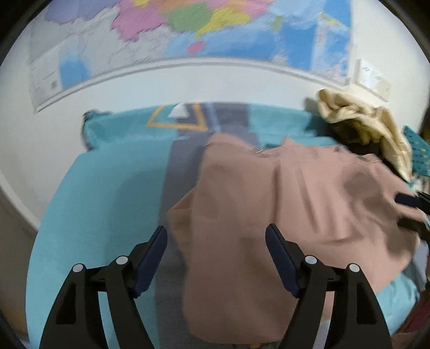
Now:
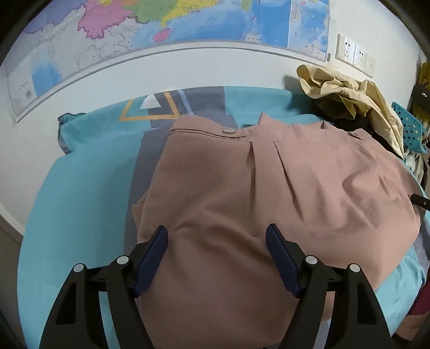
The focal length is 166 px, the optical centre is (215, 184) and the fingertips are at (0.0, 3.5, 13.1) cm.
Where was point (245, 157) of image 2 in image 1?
[268, 173]
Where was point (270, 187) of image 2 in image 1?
[288, 202]
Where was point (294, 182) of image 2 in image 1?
[309, 199]
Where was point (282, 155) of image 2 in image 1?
[300, 174]
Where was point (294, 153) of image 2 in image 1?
[310, 173]
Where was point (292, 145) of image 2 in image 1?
[309, 166]
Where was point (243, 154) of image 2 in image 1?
[266, 171]
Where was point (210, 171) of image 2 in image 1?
[237, 184]
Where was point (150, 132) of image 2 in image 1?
[179, 141]
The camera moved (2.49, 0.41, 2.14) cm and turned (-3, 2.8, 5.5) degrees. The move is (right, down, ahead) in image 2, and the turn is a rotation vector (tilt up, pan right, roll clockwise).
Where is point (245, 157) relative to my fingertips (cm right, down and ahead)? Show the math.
Match in image 1: (268, 173)
Lens distortion: too large to triangulate
Estimated depth ≈ 14.6 cm
Right of the camera = (x - centre x) * depth / focal length = (245 - 215) * 14.6 / 166 = 2.6 cm
Down from the camera = (y - centre y) * depth / focal length = (157 - 184) * 14.6 / 166 = -2.4 cm
From the fingertips = (right, down, depth) - fingertips = (2.6, -2.4, 14.6) - (0.0, 3.5, 13.1) = (2.6, -5.9, 1.5) cm
Would closing now pinch that exact spot? no
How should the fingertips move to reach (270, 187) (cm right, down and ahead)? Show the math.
Match in image 1: (288, 202)
Lens distortion: too large to triangulate
Estimated depth ≈ 13.1 cm
Right of the camera ≈ 4.5 cm
Down from the camera ≈ 0.3 cm
From the fingertips = (right, down, depth) - fingertips = (4.5, 0.3, 13.1) - (0.0, 3.5, 13.1) = (4.5, -3.2, 0.0) cm
Would closing now pinch that exact spot? no
